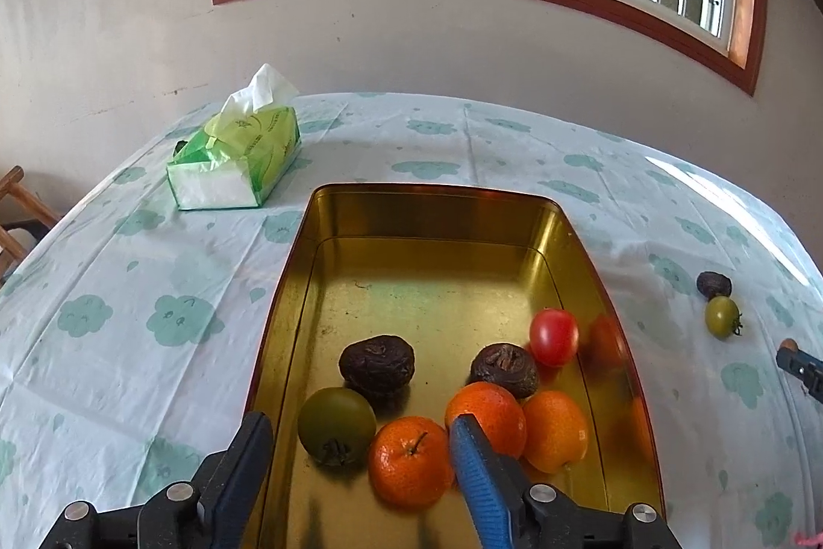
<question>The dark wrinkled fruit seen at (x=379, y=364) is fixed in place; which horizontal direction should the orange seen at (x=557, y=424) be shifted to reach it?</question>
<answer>left</answer>
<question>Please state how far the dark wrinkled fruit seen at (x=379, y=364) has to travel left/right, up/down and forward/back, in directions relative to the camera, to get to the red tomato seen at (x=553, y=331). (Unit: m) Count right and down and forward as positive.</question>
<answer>[0.099, -0.015, 0.013]</answer>
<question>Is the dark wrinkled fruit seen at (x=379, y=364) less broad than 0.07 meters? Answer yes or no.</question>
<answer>yes</answer>
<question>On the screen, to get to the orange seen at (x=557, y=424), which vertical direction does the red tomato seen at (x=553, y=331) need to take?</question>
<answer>down</answer>
